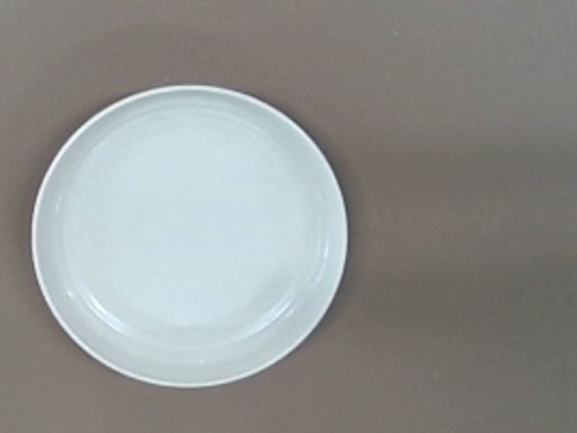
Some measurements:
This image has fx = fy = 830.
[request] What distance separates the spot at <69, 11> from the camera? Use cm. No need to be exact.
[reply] From the viewpoint of this photo, the spot at <69, 11> is 50 cm away.
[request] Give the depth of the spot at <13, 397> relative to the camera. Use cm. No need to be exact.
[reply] In camera coordinates, the spot at <13, 397> has a depth of 56 cm.
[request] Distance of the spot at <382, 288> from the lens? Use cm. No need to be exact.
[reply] The depth of the spot at <382, 288> is 57 cm.
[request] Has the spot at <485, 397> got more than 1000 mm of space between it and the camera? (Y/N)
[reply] N
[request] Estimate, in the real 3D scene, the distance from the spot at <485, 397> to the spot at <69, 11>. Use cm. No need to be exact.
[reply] The spot at <69, 11> lies at a distance from the spot at <485, 397> of about 38 cm.
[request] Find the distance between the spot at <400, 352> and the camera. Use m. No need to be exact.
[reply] The z-distance from the camera to the spot at <400, 352> is 0.58 m.
